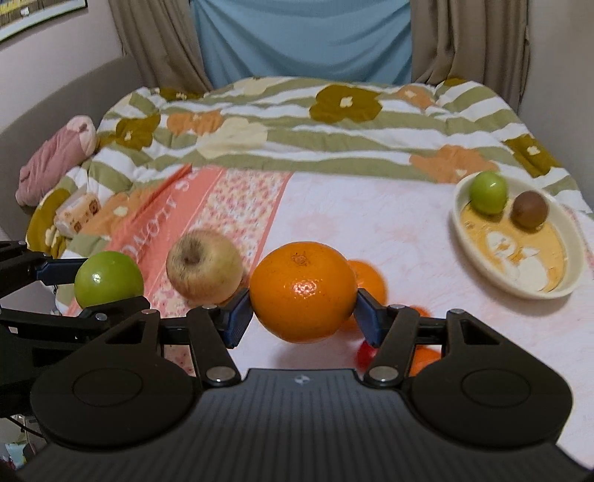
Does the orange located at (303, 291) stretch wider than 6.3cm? No
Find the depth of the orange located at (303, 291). Approximately 11.5cm
